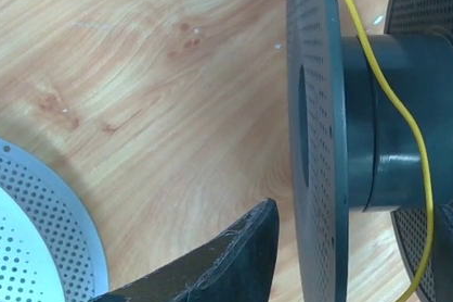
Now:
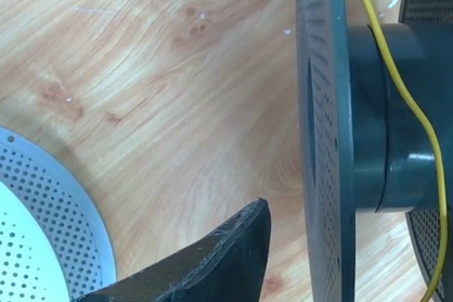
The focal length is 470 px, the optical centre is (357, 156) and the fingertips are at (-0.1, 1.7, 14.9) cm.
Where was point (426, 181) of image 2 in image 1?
[411, 181]
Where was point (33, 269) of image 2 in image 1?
[30, 274]
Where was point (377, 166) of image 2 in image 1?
[366, 167]
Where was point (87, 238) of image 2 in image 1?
[80, 246]
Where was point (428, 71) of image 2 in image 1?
[413, 77]
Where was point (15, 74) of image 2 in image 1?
[13, 86]
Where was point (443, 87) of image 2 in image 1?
[426, 91]
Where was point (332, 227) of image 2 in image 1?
[326, 228]
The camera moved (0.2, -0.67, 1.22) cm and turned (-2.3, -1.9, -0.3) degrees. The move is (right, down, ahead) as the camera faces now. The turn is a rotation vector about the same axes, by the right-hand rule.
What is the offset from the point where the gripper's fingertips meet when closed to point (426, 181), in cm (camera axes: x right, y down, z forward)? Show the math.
In image 1: (411, 181)
Lens distortion: small, but the shift is too small to rely on once the turn is undone
Estimated depth ≈ 17.4 cm
Right of the camera = (x − centre x) × depth ÷ focal length = (426 − 357) × 17.4 ÷ 470 = 2.6 cm
Down from the camera = (y − centre y) × depth ÷ focal length = (181 − 156) × 17.4 ÷ 470 = 0.9 cm
From the fingertips = (right, down, depth) − fingertips = (2.6, 0.9, 17.4) − (-0.1, 1.7, 14.9) = (2.7, -0.8, 2.5) cm
Between the fingers? no
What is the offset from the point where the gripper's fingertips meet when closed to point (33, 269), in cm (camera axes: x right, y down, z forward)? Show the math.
In image 1: (30, 274)
Lens distortion: small
With the camera's turn undone = (30, 274) rotated by (2.3, 1.9, 0.3) degrees = (55, 250)
Parallax in x = 55 − 33 = 22 px
Pixels from centre = 55 − 357 = -302 px
Depth = (focal length × move right − pixels from centre × move ahead) ÷ parallax = (470 × 0.2 − (-302) × 1.22) ÷ 22 = (94 − (-368.44)) ÷ 22 = 462.44 ÷ 22 = 21.0 cm
Right of the camera ≈ -14.7 cm
Down from the camera ≈ 5.1 cm
From the fingertips = (right, down, depth) − fingertips = (-14.7, 5.1, 21.0) − (-0.1, 1.7, 14.9) = (-14.6, 3.4, 6.1) cm
Between the fingers? no
